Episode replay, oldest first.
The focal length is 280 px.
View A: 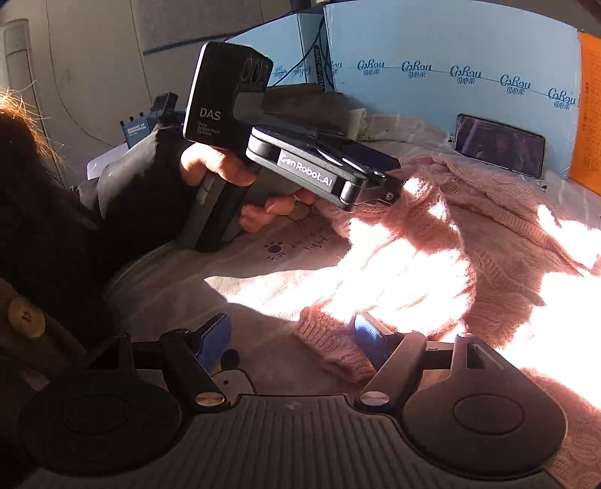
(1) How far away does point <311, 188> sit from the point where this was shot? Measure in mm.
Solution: 145 millimeters
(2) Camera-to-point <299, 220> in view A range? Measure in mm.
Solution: 255 millimeters
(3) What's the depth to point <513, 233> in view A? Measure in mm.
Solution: 197 millimeters
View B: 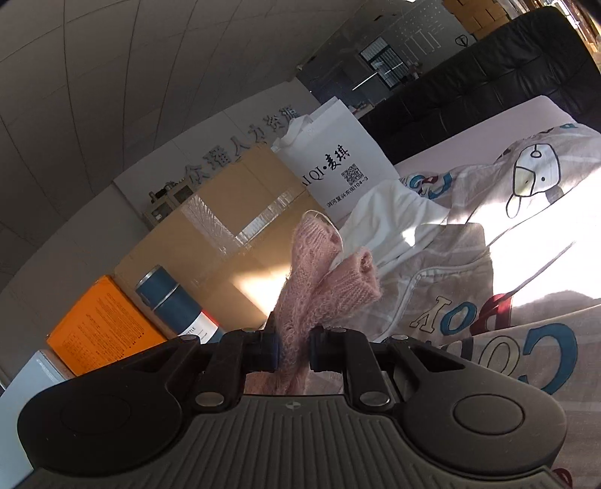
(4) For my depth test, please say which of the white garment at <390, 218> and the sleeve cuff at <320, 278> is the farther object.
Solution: The white garment
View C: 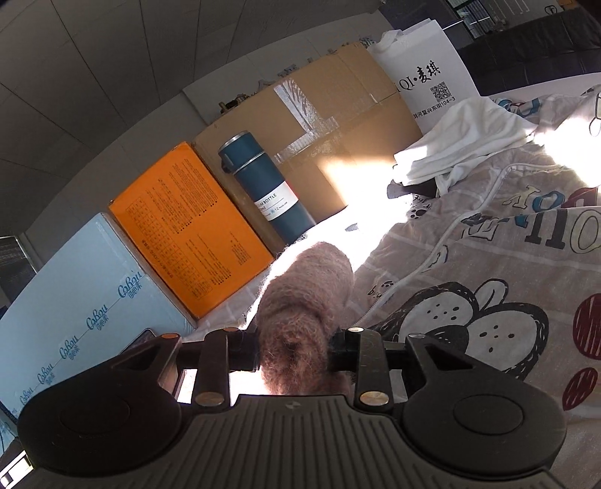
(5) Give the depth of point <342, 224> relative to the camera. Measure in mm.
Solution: 383 millimeters
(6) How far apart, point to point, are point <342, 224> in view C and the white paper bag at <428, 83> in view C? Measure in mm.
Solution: 469 millimeters
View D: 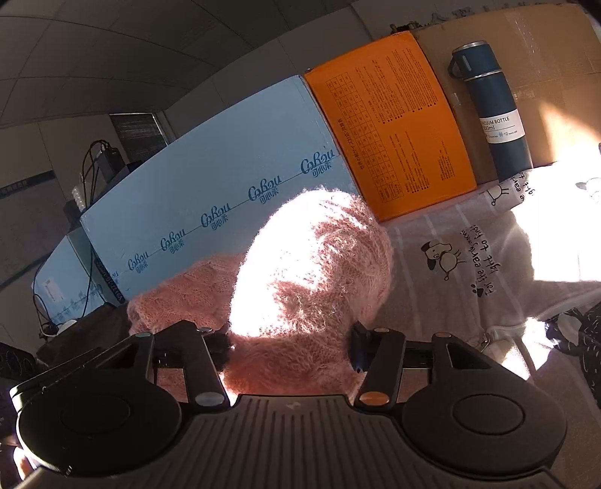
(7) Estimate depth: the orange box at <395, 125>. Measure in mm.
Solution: 387 millimeters
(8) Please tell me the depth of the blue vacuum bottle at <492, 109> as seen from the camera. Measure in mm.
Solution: 269 millimeters
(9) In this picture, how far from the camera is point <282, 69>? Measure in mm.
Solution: 3357 millimeters
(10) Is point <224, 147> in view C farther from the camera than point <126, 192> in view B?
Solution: No
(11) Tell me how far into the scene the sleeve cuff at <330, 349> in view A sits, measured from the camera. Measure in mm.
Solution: 144 millimeters
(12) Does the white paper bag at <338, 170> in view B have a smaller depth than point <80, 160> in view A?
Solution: Yes
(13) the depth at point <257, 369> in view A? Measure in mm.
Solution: 143 millimeters
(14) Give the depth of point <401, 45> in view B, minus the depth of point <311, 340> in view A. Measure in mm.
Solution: 4461 millimeters
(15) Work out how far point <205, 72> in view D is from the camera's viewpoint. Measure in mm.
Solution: 3365 millimeters
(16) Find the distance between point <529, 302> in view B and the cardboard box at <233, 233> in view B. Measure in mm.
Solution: 478 millimeters
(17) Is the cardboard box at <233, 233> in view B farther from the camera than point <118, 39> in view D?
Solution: No
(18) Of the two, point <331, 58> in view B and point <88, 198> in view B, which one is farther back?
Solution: Point <331, 58> in view B
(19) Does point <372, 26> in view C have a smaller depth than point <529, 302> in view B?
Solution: No
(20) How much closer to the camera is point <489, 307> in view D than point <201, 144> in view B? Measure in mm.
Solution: 4103 millimeters
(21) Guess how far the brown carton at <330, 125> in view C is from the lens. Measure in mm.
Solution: 492 millimeters
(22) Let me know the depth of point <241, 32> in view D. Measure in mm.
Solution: 2643 millimeters
